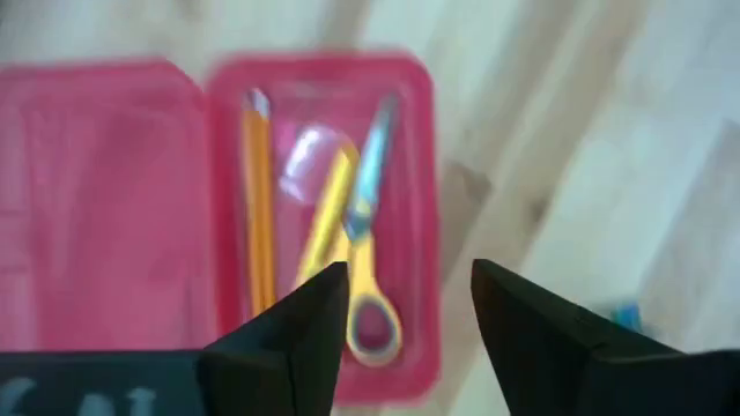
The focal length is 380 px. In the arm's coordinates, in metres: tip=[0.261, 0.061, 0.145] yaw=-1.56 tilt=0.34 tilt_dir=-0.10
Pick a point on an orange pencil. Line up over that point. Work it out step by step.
Orange pencil: pixel (257, 198)
Going straight down, the gripper lands at: (380, 237)
Error right in the image ≈ -0.085 m
Error up in the image ≈ 0.028 m
Image right, in the arm's axes = (cos(yaw), sin(yaw)) = (cos(-1.56), sin(-1.56)) = (0.011, -1.000)
Image up, in the arm's axes = (-sin(yaw), cos(yaw)) = (1.000, 0.011)
Move = error right * image right + error up * image up = -0.085 * (0.011, -1.000) + 0.028 * (1.000, 0.011) = (0.027, 0.085) m
Target = tip + move = (0.261, 0.061) + (0.027, 0.085) = (0.288, 0.146) m
Distance to move = sqrt(0.027^2 + 0.085^2) = 0.089 m
Already lined up (within 0.02 m)? 0.089 >= 0.02, so no
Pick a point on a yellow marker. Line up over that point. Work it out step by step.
Yellow marker: pixel (327, 214)
Going straight down, the gripper lands at: (380, 237)
Error right in the image ≈ -0.036 m
Error up in the image ≈ 0.017 m
Image right, in the arm's axes = (cos(yaw), sin(yaw)) = (cos(-1.56), sin(-1.56)) = (0.011, -1.000)
Image up, in the arm's axes = (-sin(yaw), cos(yaw)) = (1.000, 0.011)
Move = error right * image right + error up * image up = -0.036 * (0.011, -1.000) + 0.017 * (1.000, 0.011) = (0.017, 0.036) m
Target = tip + move = (0.261, 0.061) + (0.017, 0.036) = (0.278, 0.097) m
Distance to move = sqrt(0.017^2 + 0.036^2) = 0.040 m
Already lined up (within 0.02 m)? 0.040 >= 0.02, so no
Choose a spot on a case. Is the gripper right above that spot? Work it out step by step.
Case: pixel (140, 173)
Going straight down, the gripper lands at: (380, 237)
Error right in the image ≈ -0.165 m
Error up in the image ≈ 0.045 m
Image right, in the arm's axes = (cos(yaw), sin(yaw)) = (cos(-1.56), sin(-1.56)) = (0.011, -1.000)
Image up, in the arm's axes = (-sin(yaw), cos(yaw)) = (1.000, 0.011)
Move = error right * image right + error up * image up = -0.165 * (0.011, -1.000) + 0.045 * (1.000, 0.011) = (0.043, 0.165) m
Target = tip + move = (0.261, 0.061) + (0.043, 0.165) = (0.304, 0.226) m
Distance to move = sqrt(0.043^2 + 0.165^2) = 0.171 m
Lined up (within 0.02 m)? 0.171 >= 0.02, so no
